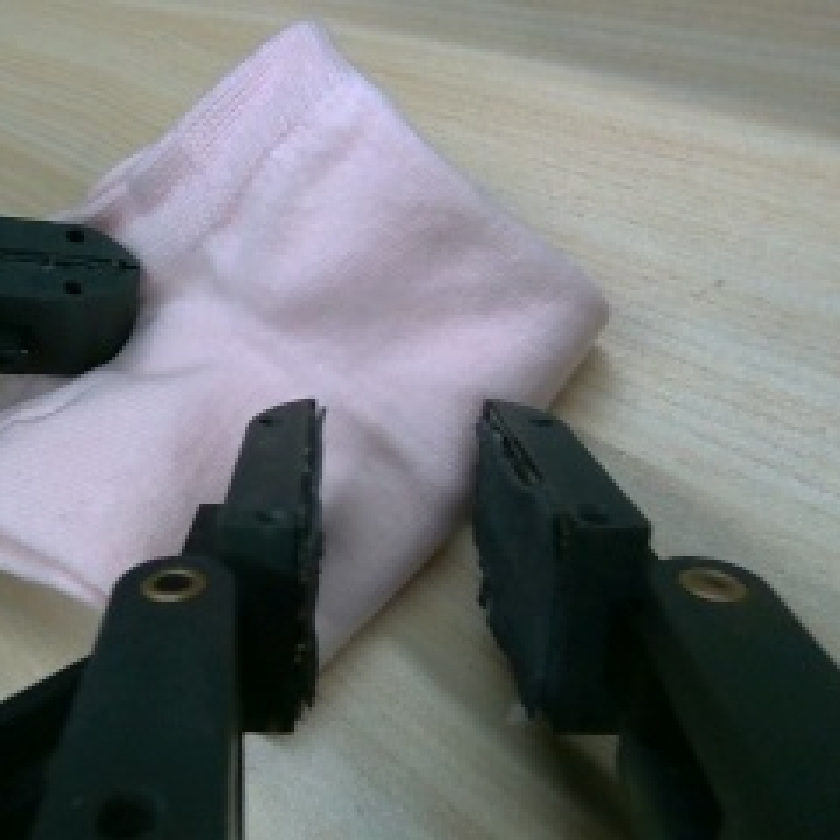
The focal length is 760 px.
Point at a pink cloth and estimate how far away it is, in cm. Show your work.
Location: (355, 288)
Edges: (62, 585), (451, 168)
Size in pixels = √((451 − 62)² + (585 − 168)²) = 570 px
Actual size ≈ 7.1 cm
Depth = focal length × actual size ÷ size in pixels = 760 × 7.1 ÷ 570 = 9.5 cm
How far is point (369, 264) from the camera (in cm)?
9.4
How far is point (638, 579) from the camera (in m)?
0.07
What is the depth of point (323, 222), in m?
0.10
